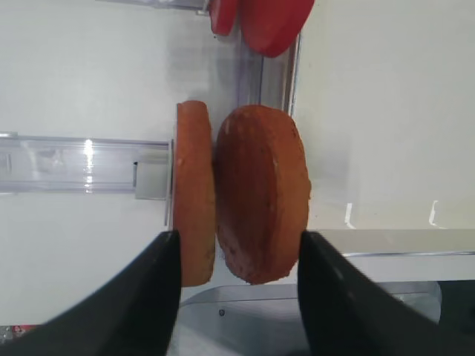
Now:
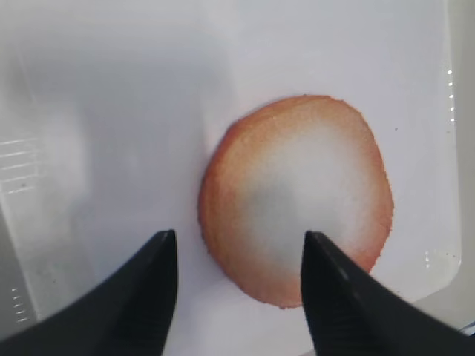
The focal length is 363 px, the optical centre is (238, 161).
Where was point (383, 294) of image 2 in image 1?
on the gripper
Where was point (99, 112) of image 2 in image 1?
[354, 37]
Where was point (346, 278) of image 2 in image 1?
on the gripper
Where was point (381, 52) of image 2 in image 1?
out of view
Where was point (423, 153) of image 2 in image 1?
out of view
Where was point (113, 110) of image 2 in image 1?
[360, 38]
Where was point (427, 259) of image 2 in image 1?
out of view
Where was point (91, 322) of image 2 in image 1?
on the gripper
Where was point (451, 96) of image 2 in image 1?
out of view
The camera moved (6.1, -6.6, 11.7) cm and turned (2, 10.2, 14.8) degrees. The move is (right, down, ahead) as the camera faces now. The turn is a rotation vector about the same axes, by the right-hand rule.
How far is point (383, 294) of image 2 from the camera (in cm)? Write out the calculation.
Same point in image 1: it moves with the camera, so can't triangulate
Estimated depth ≈ 8.0 cm
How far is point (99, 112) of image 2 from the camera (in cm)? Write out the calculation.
Same point in image 1: (354, 37)
Lens distortion: small
Corrected for the turn = (354, 37) rotated by (-2, -10.2, -14.8) degrees = (254, 38)
Parallax in x = 254 − 99 = 155 px
Pixels from centre = 254 − 238 = 16 px
Depth = (focal length × move right − pixels from centre × move ahead) ÷ parallax = (363 × 6.1 − 16 × 11.7) ÷ 155 = (2214.3 − 187.2) ÷ 155 = 2027.1 ÷ 155 = 13.1 cm
